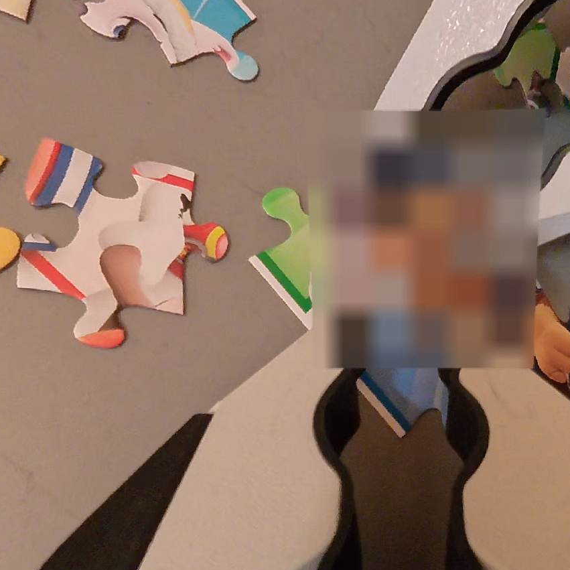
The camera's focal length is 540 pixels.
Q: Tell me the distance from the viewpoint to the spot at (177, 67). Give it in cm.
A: approximately 16.8 centimetres
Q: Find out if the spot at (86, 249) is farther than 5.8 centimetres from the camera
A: yes
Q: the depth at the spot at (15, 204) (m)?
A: approximately 0.144 metres
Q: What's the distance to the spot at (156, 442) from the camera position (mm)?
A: approximately 131 millimetres
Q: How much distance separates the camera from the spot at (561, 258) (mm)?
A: approximately 184 millimetres
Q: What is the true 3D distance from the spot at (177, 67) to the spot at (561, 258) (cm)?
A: approximately 13.6 centimetres
